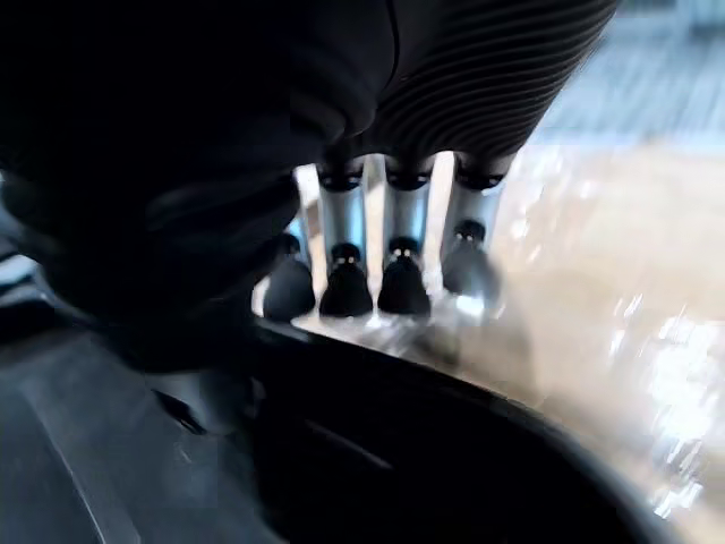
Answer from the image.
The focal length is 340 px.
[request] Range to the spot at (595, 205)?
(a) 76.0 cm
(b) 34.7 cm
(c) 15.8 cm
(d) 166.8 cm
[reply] (c)
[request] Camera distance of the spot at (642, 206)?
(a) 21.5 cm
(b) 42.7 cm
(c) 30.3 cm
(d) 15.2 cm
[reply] (d)
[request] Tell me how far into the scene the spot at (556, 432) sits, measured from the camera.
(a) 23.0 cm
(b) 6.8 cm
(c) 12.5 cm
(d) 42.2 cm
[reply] (b)
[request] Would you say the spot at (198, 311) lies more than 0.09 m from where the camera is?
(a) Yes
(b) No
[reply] (b)
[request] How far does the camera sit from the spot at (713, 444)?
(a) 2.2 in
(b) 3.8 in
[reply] (b)
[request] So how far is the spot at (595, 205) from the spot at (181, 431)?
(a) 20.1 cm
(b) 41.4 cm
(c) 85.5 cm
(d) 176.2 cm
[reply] (a)
